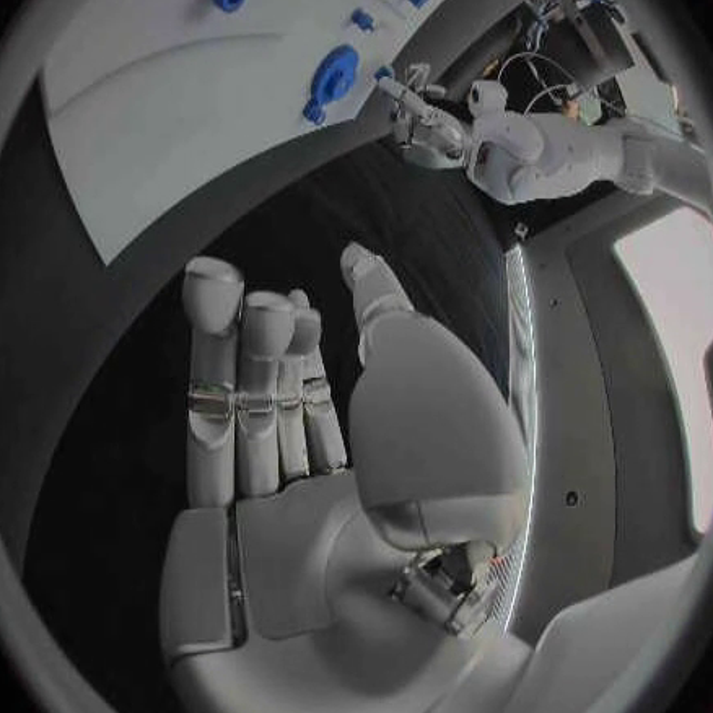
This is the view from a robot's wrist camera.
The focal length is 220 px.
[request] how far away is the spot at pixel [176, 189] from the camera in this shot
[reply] about 11.3 cm
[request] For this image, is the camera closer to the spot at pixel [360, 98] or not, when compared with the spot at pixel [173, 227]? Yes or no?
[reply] no
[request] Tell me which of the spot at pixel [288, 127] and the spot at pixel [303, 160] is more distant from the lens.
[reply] the spot at pixel [303, 160]
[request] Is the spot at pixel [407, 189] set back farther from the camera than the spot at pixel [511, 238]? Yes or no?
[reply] no
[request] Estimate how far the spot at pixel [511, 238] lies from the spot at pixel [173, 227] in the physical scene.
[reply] about 330.4 cm
